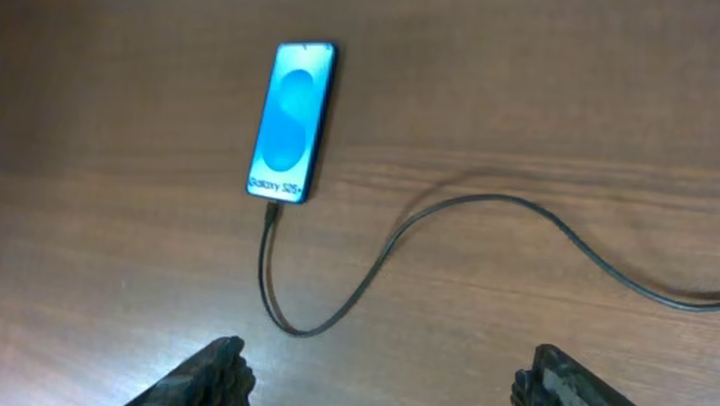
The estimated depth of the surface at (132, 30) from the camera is 64.9 centimeters.
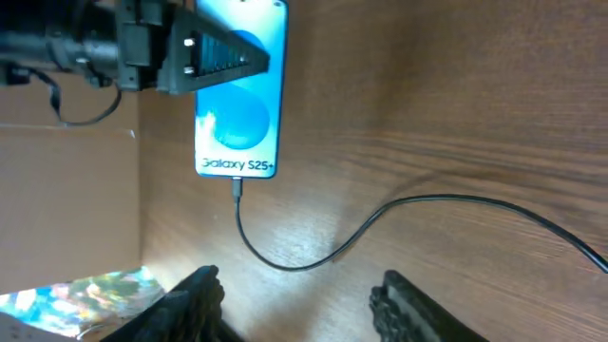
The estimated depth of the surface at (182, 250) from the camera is 66.2 centimeters.
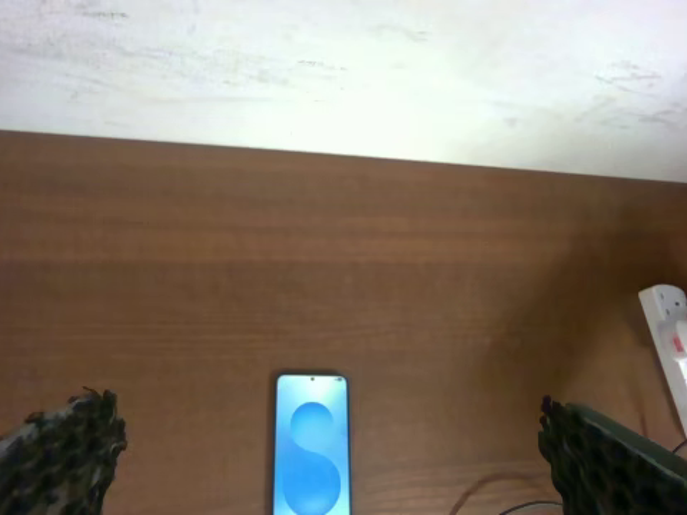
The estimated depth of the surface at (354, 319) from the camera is 52.5 centimeters.
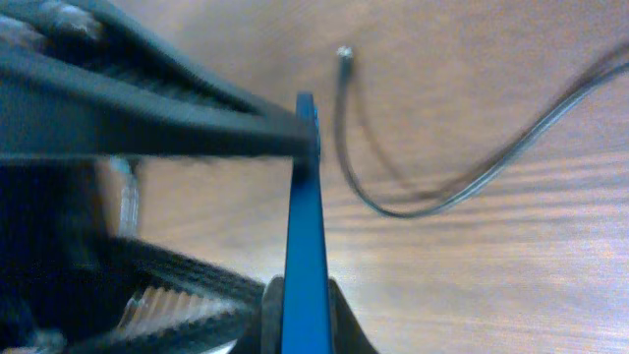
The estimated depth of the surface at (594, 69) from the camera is 18.0 centimeters.
